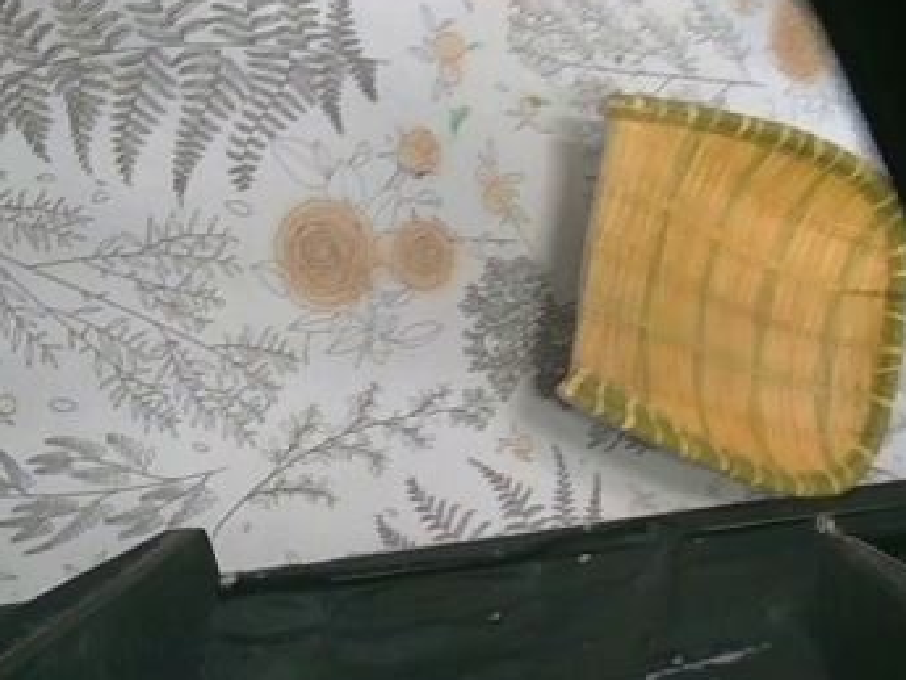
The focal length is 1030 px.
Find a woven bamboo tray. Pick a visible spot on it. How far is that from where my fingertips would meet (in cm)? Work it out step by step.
Where the fingertips would meet: at (510, 562), depth ≈ 14.9 cm
Woven bamboo tray: at (741, 316), depth ≈ 50.0 cm
Ahead = object depth − fingertip depth = 50.0 − 14.9 = 35.1 cm
Right of the fingertips ≈ 10.9 cm
Down from the fingertips ≈ -7.7 cm
Distance = √(ahead² + right² + down²) = √(35.1² + 10.9² + (-7.7)²) = 37.6 cm
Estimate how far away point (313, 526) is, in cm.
38.2
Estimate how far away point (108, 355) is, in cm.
33.6
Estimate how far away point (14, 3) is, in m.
0.312
